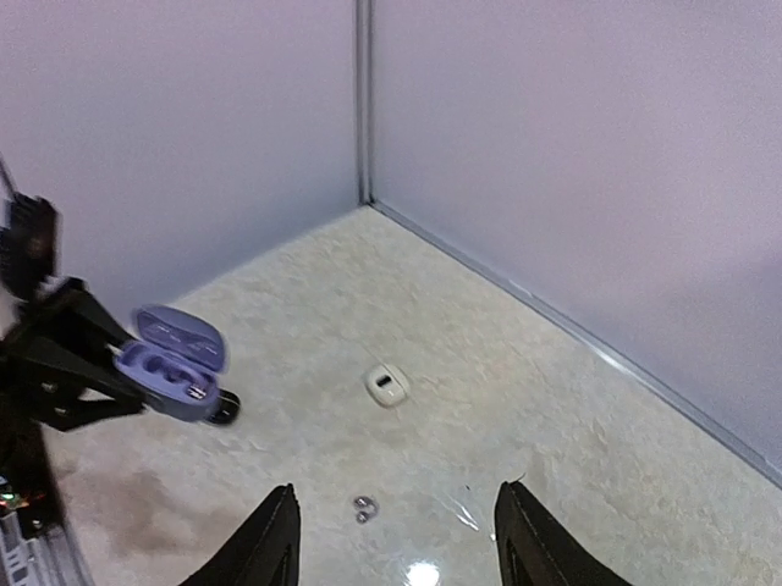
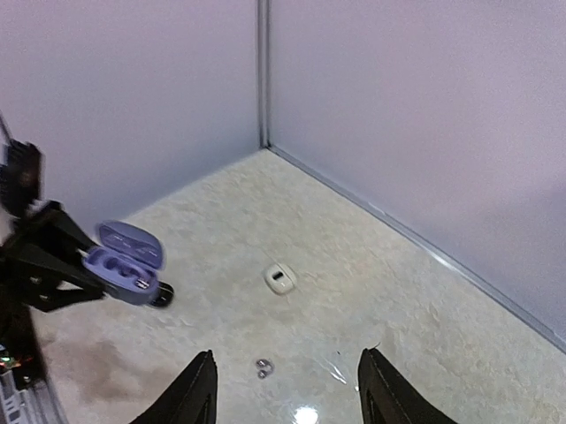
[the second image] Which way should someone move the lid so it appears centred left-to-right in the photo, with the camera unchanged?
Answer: Right.
